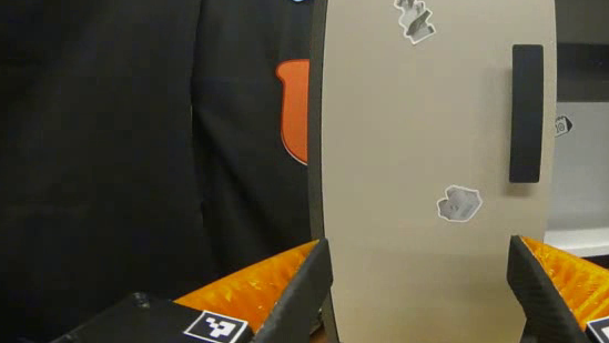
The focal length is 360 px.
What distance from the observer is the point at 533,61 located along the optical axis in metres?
0.233

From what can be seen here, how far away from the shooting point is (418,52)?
304mm

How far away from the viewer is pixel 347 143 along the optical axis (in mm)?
358

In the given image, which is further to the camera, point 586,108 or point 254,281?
point 586,108

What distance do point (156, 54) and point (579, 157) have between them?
2.955 ft

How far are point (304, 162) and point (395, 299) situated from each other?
0.503 meters

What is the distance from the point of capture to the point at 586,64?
41.9 cm

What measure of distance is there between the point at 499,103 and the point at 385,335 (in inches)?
14.00

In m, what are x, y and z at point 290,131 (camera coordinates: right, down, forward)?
(-0.035, -0.104, 0.837)

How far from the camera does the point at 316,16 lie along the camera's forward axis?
333mm

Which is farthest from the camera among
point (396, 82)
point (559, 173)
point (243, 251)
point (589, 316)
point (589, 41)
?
point (243, 251)

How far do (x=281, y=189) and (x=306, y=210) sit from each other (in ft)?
0.274

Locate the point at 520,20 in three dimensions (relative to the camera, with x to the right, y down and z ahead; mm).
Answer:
(195, -156, 254)

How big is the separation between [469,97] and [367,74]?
0.103 meters

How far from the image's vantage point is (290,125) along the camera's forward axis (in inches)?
32.79

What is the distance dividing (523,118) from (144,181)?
76.2cm

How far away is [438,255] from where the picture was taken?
352 mm

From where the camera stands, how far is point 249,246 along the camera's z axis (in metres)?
0.962

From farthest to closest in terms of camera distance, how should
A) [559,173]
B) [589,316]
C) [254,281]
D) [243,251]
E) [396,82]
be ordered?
[243,251] > [559,173] > [396,82] > [254,281] > [589,316]

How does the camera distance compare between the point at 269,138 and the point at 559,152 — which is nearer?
the point at 559,152

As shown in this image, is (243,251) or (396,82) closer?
(396,82)

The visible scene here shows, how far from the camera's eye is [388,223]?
1.197 ft

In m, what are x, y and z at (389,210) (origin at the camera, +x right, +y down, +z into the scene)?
(0.085, 0.047, 0.360)
